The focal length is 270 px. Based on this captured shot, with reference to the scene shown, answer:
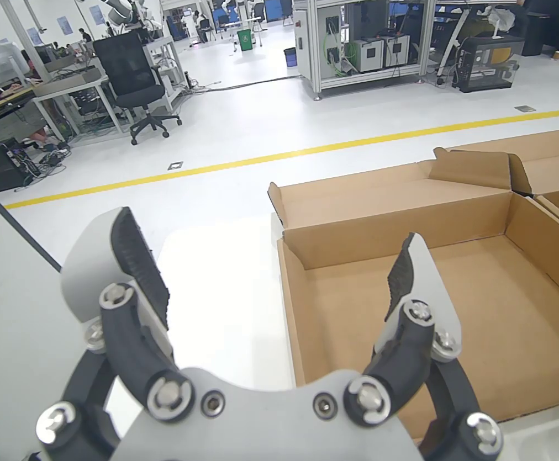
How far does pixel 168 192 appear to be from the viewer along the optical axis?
1997mm

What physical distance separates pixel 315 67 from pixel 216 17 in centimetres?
452.0

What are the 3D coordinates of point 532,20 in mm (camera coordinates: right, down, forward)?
(3132, -2578, 2911)

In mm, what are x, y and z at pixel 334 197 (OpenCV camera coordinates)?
(101, -61, 488)

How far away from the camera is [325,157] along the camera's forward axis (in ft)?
6.597

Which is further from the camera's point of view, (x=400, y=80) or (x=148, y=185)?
(x=400, y=80)

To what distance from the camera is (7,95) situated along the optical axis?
2710mm

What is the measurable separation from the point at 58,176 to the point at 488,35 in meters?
4.696

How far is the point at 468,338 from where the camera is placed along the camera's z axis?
0.277 m

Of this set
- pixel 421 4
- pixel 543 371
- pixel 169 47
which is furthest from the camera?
pixel 169 47

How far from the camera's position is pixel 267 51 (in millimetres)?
4782

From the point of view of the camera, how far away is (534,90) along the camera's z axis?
2.363 metres

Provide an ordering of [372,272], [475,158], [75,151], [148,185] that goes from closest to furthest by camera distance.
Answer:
[372,272] → [475,158] → [148,185] → [75,151]

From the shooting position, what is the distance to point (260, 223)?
0.478 metres

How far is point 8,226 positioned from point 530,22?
506.8cm

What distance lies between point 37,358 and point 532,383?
0.694 meters

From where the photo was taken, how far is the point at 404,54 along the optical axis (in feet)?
9.069

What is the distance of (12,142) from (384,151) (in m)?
3.646

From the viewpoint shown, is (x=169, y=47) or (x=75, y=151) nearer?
(x=75, y=151)

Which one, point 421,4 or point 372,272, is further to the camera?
point 421,4

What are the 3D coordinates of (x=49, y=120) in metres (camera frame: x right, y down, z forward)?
(-2.856, -1.363, 2.978)

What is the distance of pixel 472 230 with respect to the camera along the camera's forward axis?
36.4 cm

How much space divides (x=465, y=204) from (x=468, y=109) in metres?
2.593
